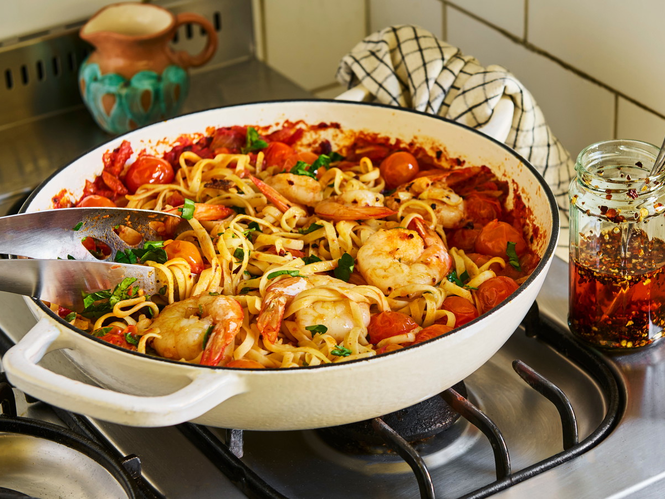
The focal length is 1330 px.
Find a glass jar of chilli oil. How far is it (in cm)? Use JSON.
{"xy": [619, 245], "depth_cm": 77.1}
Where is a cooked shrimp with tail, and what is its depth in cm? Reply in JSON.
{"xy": [404, 258], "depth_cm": 78.2}
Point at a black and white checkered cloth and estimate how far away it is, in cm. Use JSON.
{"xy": [455, 94], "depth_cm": 99.0}
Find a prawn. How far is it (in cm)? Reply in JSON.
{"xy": [313, 308], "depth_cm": 73.8}
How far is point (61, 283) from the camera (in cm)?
73.1
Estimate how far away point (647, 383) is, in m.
0.771
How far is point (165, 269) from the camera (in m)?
0.763
